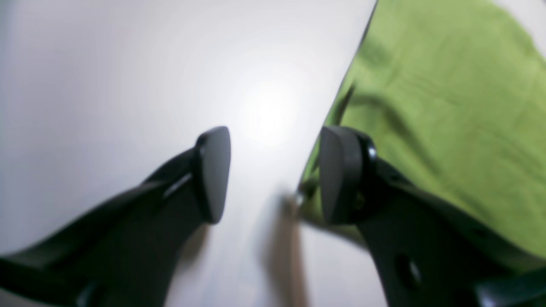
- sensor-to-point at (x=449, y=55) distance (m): 0.223
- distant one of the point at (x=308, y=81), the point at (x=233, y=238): point at (x=308, y=81)
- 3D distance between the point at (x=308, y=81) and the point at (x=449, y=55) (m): 0.152
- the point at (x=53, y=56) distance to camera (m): 0.154
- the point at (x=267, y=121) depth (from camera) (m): 0.170
